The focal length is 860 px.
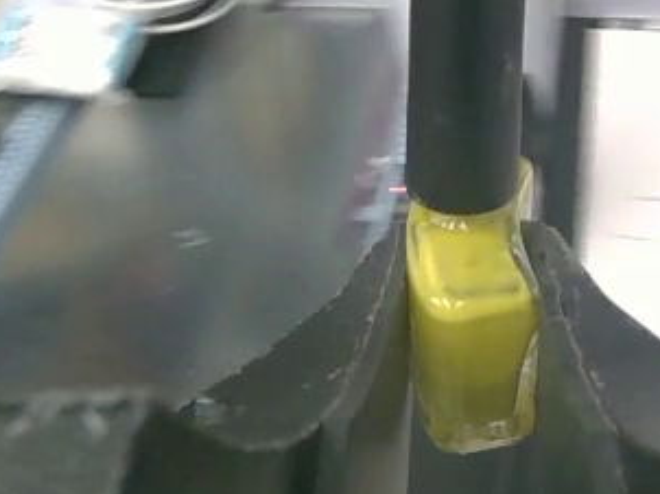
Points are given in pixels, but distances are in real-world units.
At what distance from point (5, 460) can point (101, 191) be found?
0.77m

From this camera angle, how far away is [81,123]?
83.7 centimetres

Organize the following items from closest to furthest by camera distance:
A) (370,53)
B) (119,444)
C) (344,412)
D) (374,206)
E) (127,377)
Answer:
(119,444)
(344,412)
(127,377)
(374,206)
(370,53)

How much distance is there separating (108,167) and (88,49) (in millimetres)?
110

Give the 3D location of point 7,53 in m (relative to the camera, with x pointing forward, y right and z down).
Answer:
(0.828, -0.293, -0.181)

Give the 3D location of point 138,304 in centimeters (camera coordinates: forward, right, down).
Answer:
(70.3, -14.4, 4.2)

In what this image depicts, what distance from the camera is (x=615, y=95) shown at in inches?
28.90

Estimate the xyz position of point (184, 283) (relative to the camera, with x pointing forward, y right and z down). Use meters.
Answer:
(0.706, -0.111, 0.026)

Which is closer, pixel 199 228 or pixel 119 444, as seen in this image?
pixel 119 444

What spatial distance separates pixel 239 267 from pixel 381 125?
0.18m

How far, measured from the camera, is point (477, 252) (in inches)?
4.34

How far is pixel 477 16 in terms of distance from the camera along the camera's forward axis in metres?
0.10

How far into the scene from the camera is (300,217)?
721 mm

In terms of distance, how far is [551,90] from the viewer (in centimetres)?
75.3

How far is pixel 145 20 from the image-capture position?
0.82 meters

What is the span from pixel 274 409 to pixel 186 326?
0.61 meters

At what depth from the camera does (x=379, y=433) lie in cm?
8.7

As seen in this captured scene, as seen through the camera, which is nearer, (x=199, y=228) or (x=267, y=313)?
(x=267, y=313)

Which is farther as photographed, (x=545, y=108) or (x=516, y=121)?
(x=545, y=108)

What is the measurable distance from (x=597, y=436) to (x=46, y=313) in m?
0.70

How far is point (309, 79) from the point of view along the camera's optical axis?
0.81m

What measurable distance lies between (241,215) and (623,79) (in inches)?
14.24

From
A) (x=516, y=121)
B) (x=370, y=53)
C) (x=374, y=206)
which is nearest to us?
(x=516, y=121)
